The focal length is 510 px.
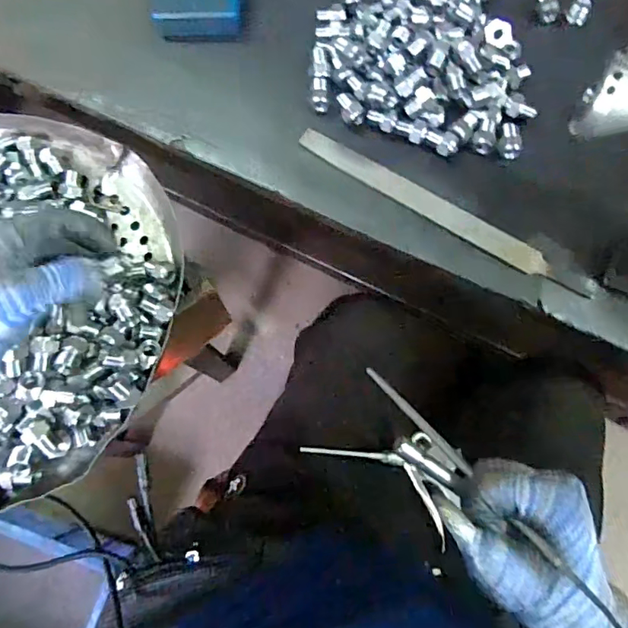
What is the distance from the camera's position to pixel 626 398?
0.902m

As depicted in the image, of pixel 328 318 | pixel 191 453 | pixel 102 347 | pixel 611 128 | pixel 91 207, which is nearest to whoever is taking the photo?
pixel 611 128

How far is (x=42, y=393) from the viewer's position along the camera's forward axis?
16.89 inches

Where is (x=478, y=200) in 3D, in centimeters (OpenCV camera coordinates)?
(15.7, -11.1, 47.3)

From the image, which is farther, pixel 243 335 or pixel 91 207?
pixel 243 335

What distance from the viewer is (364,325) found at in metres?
0.651

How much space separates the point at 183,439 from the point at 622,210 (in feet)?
2.713

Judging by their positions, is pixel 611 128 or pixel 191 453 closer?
pixel 611 128

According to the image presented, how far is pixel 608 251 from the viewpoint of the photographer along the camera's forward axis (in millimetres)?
445

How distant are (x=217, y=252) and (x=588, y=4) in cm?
82.0

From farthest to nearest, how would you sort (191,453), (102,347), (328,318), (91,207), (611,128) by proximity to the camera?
1. (191,453)
2. (328,318)
3. (91,207)
4. (102,347)
5. (611,128)

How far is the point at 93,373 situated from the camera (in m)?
0.447

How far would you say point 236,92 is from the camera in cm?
52.1

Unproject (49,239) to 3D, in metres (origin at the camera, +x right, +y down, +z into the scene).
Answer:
(-0.169, -0.050, 0.321)

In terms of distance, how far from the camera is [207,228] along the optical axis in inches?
43.78

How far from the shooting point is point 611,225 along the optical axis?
0.444m

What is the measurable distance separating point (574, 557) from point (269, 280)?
879 mm

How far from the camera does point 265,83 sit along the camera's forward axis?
518 millimetres

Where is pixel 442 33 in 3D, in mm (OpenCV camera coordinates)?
(126, -279, 475)

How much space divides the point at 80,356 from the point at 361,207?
0.285m

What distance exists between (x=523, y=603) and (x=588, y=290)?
0.936 feet

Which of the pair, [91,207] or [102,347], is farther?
[91,207]

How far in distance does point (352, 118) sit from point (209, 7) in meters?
0.191
